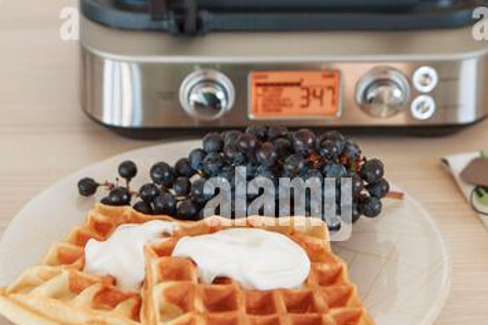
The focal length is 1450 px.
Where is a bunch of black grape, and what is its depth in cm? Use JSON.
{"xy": [257, 163], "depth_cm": 89.9}
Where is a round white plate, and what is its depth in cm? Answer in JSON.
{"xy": [370, 258], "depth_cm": 90.3}
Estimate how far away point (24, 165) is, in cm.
104.2
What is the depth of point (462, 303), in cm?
89.9
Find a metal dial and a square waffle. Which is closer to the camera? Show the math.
Metal dial: pixel (206, 95), depth ≈ 103.5 cm
Square waffle: pixel (249, 314), depth ≈ 82.0 cm
Comparison: 82.0 < 103.5
Answer: square waffle
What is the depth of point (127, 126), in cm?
105.4
